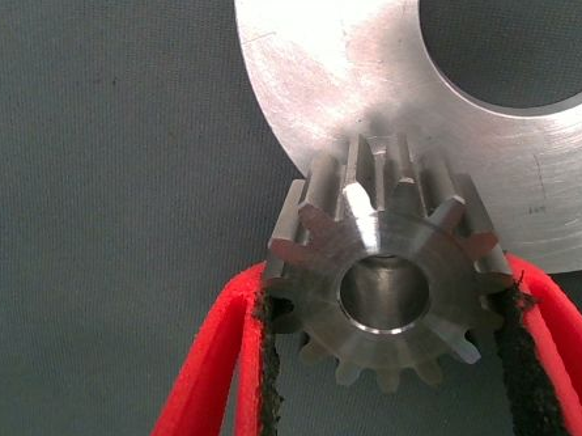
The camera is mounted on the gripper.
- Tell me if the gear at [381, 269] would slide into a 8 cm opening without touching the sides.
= yes
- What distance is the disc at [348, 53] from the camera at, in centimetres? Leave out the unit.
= 11.7
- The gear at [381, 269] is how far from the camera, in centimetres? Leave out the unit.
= 8.8
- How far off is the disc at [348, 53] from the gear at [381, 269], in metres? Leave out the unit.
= 0.052
